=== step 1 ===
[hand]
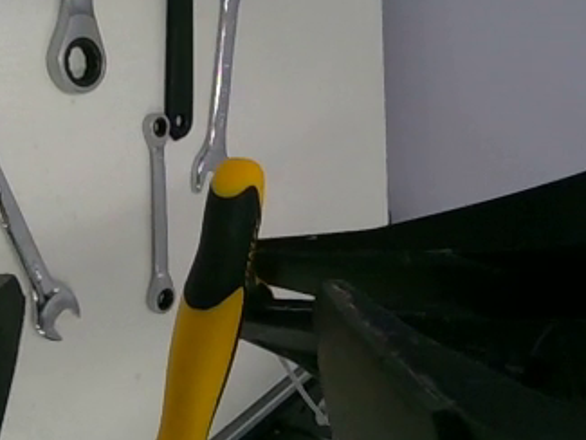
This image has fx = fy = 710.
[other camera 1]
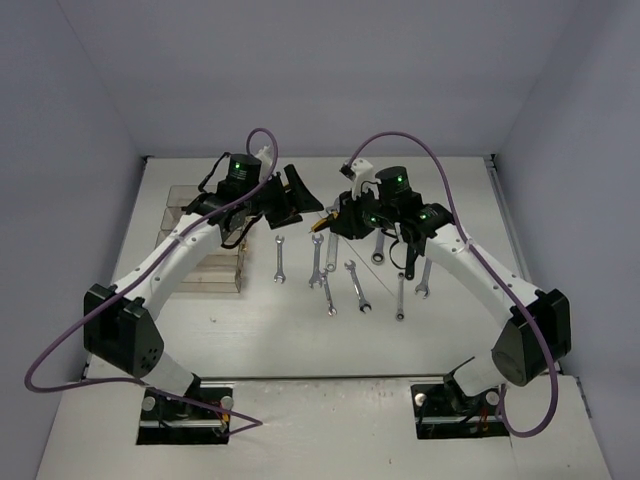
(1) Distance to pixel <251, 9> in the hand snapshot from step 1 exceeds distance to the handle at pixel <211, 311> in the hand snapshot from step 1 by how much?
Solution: 14.2 inches.
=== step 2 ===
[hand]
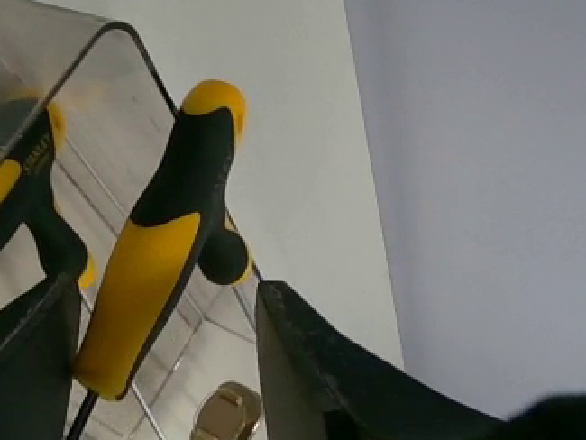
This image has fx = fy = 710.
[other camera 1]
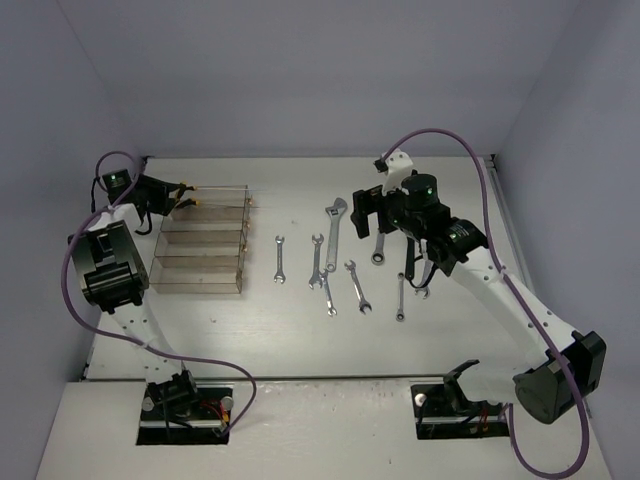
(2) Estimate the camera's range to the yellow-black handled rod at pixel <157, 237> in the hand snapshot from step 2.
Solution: 5.5 inches.
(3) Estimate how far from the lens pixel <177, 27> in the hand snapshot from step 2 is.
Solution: 9.8 inches.
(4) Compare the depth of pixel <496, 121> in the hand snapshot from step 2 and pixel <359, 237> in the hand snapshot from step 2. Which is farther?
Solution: Pixel <359, 237> in the hand snapshot from step 2.
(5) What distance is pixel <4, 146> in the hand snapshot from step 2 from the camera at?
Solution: 6.2 inches.
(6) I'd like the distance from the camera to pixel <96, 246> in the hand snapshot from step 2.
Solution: 9.8 inches.
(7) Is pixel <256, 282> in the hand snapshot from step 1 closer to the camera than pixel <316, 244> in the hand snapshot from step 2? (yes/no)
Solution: Yes.
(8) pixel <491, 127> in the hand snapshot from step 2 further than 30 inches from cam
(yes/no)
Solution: No.
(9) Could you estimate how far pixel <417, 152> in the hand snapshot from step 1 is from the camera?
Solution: 31.0 inches.
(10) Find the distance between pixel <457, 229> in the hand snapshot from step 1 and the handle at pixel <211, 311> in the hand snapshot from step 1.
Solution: 2.7 inches.
